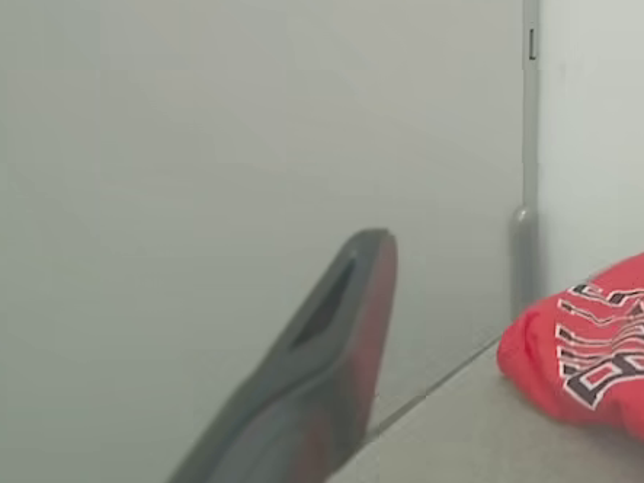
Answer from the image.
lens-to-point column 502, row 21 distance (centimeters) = 75.0
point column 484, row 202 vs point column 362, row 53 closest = point column 362, row 53
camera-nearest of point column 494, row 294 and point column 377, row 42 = point column 377, row 42
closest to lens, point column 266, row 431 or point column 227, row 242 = point column 266, row 431
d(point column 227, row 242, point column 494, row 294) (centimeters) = 40.3
